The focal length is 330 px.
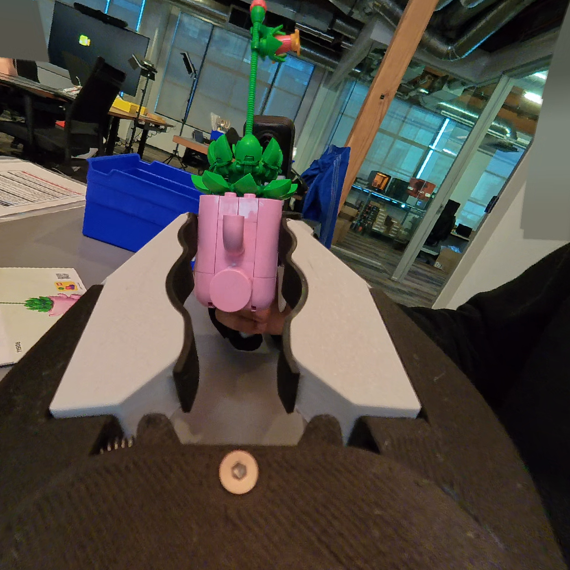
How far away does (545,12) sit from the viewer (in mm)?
2961

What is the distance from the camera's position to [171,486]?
0.050m

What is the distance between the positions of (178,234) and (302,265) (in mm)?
45

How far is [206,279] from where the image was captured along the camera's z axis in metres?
0.133

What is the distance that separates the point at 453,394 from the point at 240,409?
22.0 cm

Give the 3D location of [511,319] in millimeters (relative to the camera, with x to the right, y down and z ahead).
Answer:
(232, 31, 384)

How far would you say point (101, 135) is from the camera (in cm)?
208.0

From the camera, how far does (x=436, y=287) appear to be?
4725mm

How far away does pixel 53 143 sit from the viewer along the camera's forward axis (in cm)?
170.3

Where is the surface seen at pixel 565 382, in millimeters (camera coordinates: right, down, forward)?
(219, 73, 303)

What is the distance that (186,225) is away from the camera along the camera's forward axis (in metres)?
0.114

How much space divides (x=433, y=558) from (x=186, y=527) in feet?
0.106

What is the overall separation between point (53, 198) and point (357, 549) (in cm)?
59.6

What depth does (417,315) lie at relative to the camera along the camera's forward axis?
1.313 ft

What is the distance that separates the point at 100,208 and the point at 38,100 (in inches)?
91.42

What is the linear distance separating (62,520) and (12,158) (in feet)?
2.518

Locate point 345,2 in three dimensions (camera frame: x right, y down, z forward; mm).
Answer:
(726, -3482, 3755)

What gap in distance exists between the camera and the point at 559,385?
0.307m
